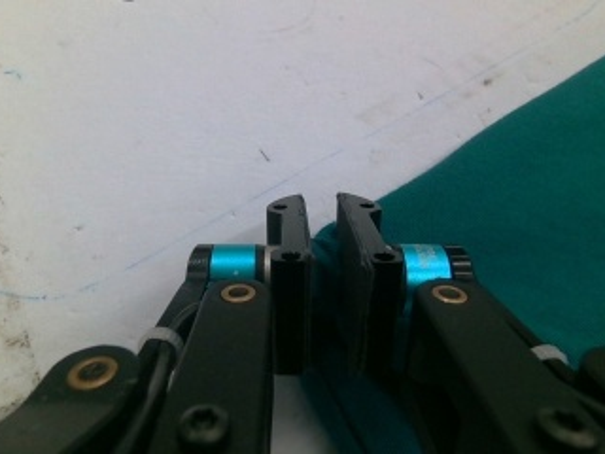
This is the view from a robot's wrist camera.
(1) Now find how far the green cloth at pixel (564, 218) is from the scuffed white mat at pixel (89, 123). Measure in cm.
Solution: Approximately 15 cm
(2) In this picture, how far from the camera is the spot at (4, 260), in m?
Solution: Approximately 0.11 m
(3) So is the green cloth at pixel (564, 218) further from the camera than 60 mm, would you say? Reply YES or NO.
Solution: YES
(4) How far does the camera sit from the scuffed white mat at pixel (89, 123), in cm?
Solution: Approximately 13 cm
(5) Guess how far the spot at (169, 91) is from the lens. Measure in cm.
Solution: Approximately 14 cm
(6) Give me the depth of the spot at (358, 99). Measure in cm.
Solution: Approximately 15 cm
